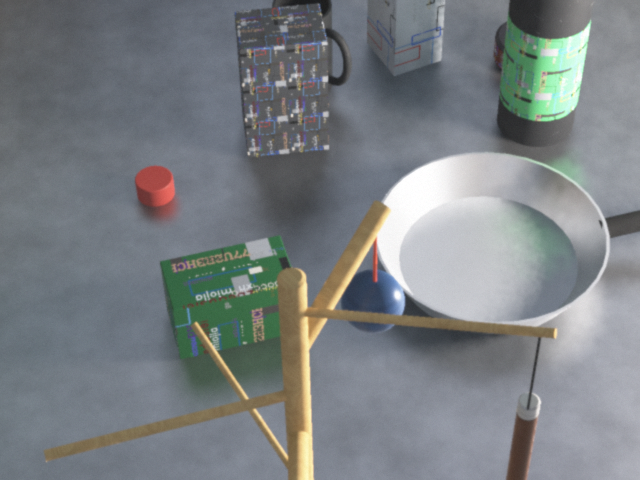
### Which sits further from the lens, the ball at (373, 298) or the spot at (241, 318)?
The spot at (241, 318).

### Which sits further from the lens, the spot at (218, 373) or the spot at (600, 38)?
The spot at (600, 38).

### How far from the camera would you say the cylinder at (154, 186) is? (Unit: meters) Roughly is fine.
1.5 meters.

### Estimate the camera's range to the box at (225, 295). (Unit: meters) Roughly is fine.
1.3 meters.

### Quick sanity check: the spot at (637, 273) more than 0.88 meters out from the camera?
Yep.

